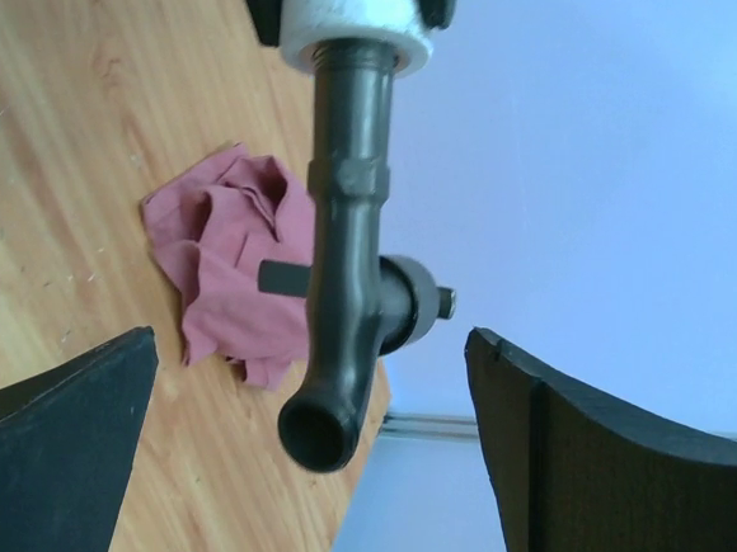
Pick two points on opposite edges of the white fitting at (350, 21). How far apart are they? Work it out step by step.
Real size ≈ 3.3 cm
Edge pixels: (281, 21), (421, 21)
Apparent size = 421 - 281 = 140 px
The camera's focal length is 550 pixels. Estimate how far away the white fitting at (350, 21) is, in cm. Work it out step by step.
Depth = focal length × real size / apparent size = 550 × 3.3 / 140 = 13.0 cm
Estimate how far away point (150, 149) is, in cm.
41.9
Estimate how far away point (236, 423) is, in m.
0.504
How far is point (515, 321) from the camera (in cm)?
77.3
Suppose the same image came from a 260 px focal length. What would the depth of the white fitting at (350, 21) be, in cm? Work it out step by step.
Depth = focal length × real size / apparent size = 260 × 3.3 / 140 = 6.1 cm
